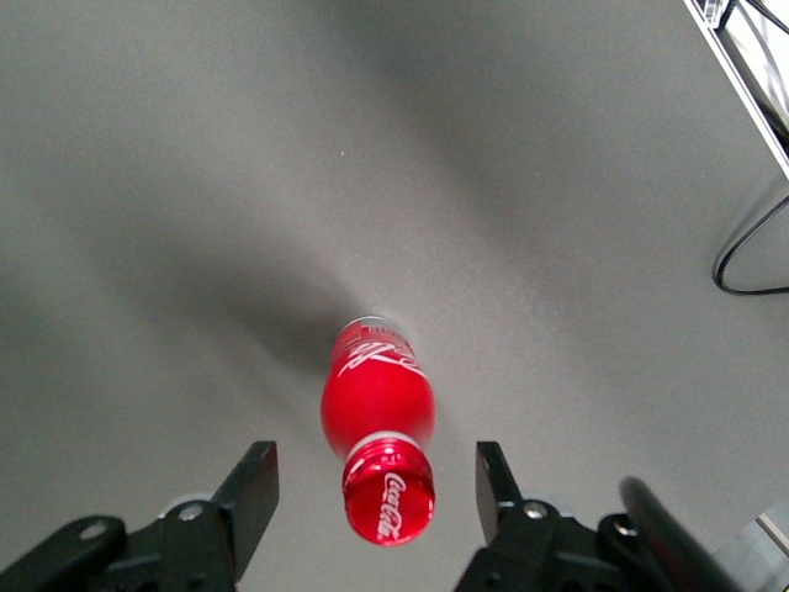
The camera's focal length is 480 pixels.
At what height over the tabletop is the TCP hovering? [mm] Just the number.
167

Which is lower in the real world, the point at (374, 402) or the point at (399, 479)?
point at (374, 402)

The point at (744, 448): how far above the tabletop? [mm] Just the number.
0

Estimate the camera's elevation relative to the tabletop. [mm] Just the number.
314

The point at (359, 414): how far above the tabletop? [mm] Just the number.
146

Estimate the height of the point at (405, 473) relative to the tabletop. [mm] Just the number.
194

